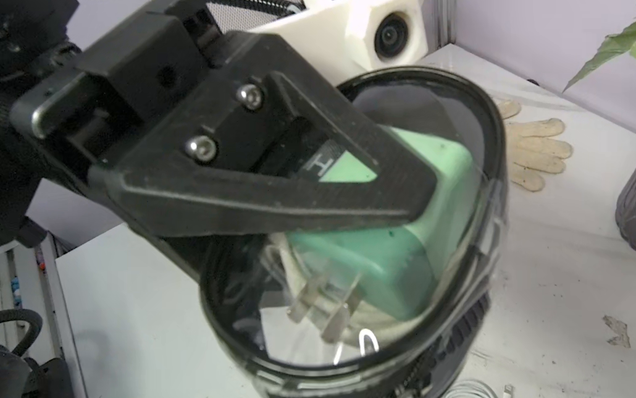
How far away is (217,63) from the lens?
0.144 meters

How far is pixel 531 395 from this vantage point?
0.344 metres

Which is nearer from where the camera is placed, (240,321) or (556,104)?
(240,321)

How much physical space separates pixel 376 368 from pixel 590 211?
48.1cm

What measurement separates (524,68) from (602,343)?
0.485 meters

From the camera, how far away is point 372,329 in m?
0.100

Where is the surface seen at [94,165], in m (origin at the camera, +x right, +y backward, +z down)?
(-0.058, -0.130, -0.008)

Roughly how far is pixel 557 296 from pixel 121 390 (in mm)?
452

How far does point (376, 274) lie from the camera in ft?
0.325

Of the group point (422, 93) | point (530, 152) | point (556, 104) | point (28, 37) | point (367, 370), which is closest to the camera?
point (367, 370)

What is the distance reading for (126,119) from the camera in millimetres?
137

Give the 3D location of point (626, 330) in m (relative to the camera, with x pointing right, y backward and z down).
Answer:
(0.301, -0.351, 0.122)

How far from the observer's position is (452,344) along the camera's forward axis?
0.096m

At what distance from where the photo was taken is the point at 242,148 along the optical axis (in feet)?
0.433

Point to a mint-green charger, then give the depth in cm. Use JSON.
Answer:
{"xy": [398, 236], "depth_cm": 10.1}

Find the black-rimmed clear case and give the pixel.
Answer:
(356,349)

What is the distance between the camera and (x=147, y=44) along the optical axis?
13.1 cm

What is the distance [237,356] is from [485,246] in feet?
0.215
